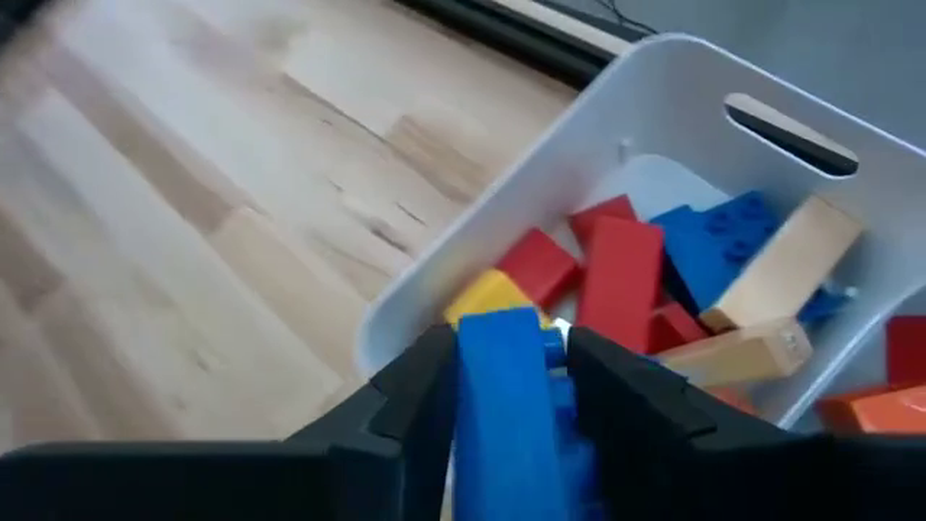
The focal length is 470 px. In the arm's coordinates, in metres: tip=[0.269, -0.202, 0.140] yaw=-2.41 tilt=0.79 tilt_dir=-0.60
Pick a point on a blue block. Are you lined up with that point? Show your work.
Blue block: at (505, 398)
Going straight down, the gripper lands at: (513, 342)
Offset right in the picture ~ 0.001 m
Offset up in the picture ~ -0.014 m
Picture right, in the arm's axes = (cos(yaw), sin(yaw)) = (cos(-2.41), sin(-2.41)) = (-0.744, -0.668)
Picture up, in the arm's axes = (-sin(yaw), cos(yaw)) = (0.668, -0.744)
Move = offset right * picture right + offset up * picture up = 0.001 * (-0.744, -0.668) + (-0.014) * (0.668, -0.744) = (-0.010, 0.010) m
Target = tip + move = (0.269, -0.202) + (-0.010, 0.010) = (0.259, -0.192) m
Length of the move = sqrt((-0.010)**2 + 0.010**2) = 0.014 m
Lined up (within 0.02 m)? 0.014 < 0.02, so yes
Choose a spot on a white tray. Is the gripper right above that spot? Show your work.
White tray: at (478, 248)
Going straight down, the gripper lands at: (513, 342)
Offset right in the picture ~ -0.026 m
Offset up in the picture ~ 0.064 m
Picture right, in the arm's axes = (cos(yaw), sin(yaw)) = (cos(-2.41), sin(-2.41)) = (-0.744, -0.668)
Picture up, in the arm's axes = (-sin(yaw), cos(yaw)) = (0.668, -0.744)
Move = offset right * picture right + offset up * picture up = -0.026 * (-0.744, -0.668) + 0.064 * (0.668, -0.744) = (0.062, -0.030) m
Target = tip + move = (0.269, -0.202) + (0.062, -0.030) = (0.331, -0.232) m
Length of the move = sqrt(0.062**2 + (-0.030)**2) = 0.069 m
Lined up (within 0.02 m)? 0.069 >= 0.02, so no
